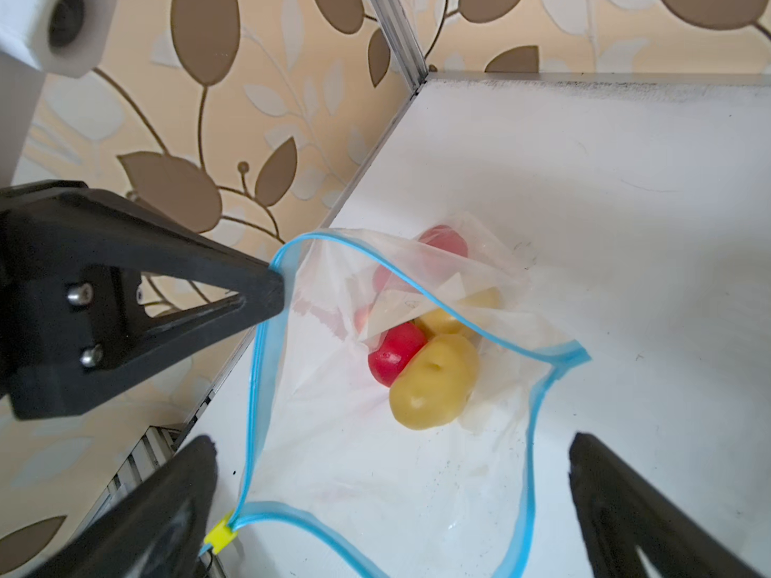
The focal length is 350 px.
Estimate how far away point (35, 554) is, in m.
0.476
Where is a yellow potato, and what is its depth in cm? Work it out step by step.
Location: (435, 382)
Edges: (404, 425), (470, 342)
Size in the image = sqrt((470 - 404)**2 + (425 - 342)**2) = 106 px
Real size ~ 8.5 cm
Depth = focal length * real size / size in the image = 350 * 8.5 / 106 = 28.1 cm
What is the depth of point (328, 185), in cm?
64.7
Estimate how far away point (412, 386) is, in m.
0.275
